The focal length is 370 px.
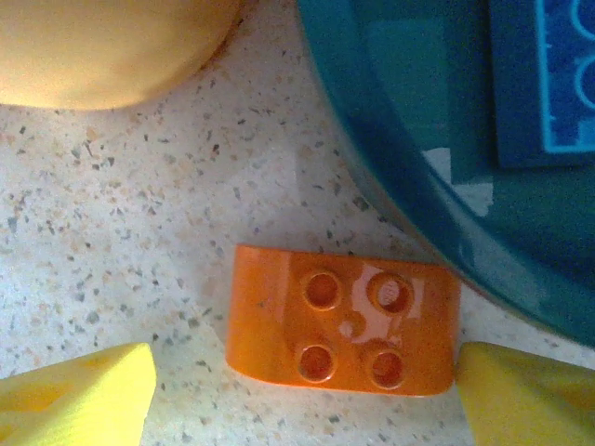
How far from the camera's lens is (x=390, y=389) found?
0.265 feet

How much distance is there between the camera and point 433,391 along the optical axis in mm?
85

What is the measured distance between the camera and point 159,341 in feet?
0.339

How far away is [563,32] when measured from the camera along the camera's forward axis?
0.084m

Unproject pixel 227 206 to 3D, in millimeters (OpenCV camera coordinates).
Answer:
(-20, -6, 104)

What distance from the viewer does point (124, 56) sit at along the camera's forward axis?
0.225 ft

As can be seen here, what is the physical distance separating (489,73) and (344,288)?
2.94 inches

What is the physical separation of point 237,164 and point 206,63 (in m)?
0.031

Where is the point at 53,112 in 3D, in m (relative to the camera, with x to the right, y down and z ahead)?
(-0.071, -0.033, 0.105)

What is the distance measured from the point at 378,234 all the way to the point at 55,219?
93mm

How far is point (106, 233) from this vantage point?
104mm

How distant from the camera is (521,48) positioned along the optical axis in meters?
0.085

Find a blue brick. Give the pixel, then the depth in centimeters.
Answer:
[544,83], 7.9 centimeters

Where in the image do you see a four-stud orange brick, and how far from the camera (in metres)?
(341, 333), 0.084 metres

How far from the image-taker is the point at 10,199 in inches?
4.10

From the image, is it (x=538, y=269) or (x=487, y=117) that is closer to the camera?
(x=538, y=269)

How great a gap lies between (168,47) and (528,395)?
9.8cm

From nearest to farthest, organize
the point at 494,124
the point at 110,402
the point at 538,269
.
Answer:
the point at 538,269, the point at 110,402, the point at 494,124
